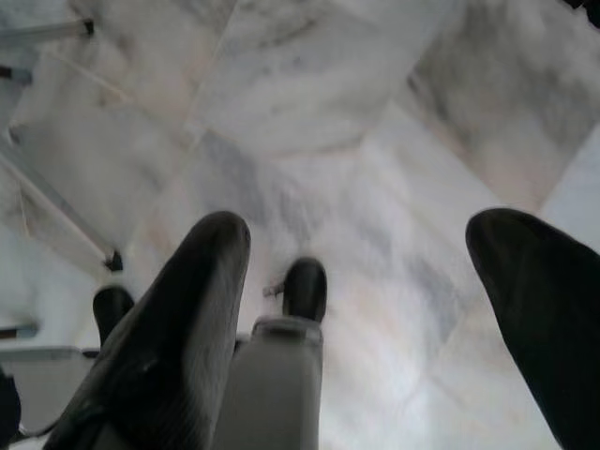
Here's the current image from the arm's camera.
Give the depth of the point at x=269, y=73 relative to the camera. Approximately 69.2 cm
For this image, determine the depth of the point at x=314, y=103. Approximately 68.1 cm
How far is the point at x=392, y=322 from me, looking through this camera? Approximately 64.2 cm
